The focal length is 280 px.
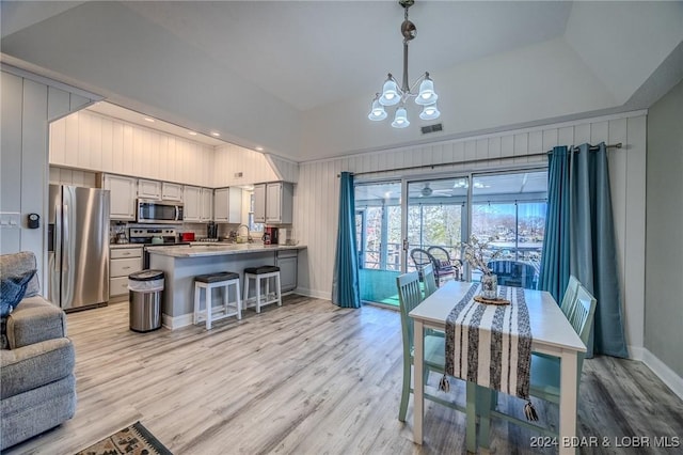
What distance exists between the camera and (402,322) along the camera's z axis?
6.08 ft

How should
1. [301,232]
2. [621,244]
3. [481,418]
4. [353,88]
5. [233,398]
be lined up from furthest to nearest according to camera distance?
[301,232]
[353,88]
[621,244]
[233,398]
[481,418]

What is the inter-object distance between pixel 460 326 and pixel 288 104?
3.81m

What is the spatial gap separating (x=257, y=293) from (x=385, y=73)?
128 inches

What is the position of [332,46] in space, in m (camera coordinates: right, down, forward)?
(-0.09, -1.85, 2.86)

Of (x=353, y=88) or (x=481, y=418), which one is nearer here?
(x=481, y=418)

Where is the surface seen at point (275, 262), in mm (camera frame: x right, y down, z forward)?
(-1118, 591, 4777)

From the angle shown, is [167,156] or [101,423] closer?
[101,423]

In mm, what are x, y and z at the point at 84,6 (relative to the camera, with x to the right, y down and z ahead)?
(-2019, -1734, 2207)

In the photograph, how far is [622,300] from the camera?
2.82 metres

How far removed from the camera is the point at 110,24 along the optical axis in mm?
2330

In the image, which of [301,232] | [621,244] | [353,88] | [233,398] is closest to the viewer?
[233,398]

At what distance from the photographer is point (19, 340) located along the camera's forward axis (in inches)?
65.2

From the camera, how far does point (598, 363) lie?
2.64 metres

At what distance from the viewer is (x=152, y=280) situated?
10.5ft

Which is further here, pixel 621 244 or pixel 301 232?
pixel 301 232

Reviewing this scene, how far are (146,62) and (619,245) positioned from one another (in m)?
4.94

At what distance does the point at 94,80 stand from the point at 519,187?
4585 mm

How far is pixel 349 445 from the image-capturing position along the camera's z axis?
163 cm

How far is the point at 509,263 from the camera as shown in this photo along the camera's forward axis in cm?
356

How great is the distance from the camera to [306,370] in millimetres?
2473

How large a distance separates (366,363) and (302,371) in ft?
1.96

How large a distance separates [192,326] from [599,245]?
15.1ft
